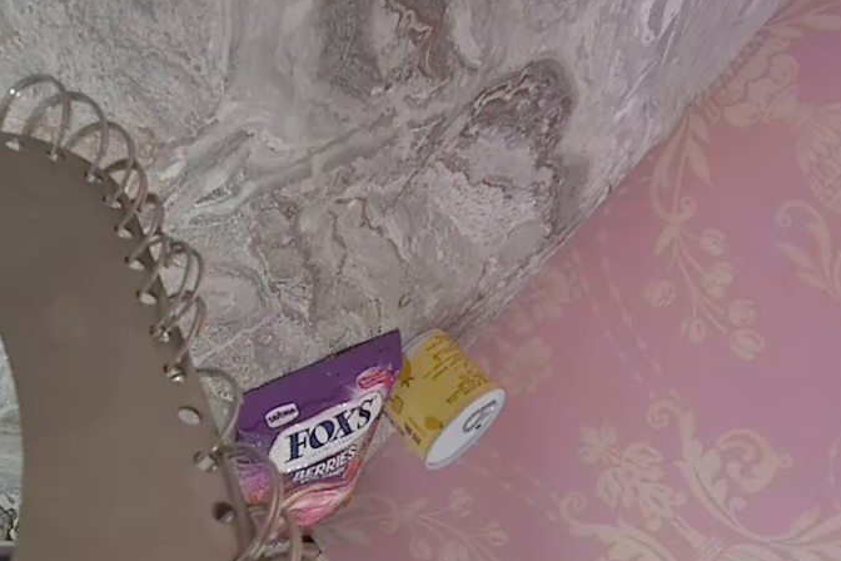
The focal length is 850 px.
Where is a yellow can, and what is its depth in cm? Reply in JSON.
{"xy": [448, 398], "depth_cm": 58.4}
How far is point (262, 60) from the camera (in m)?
0.334
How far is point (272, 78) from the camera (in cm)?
34.3
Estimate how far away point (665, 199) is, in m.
0.706
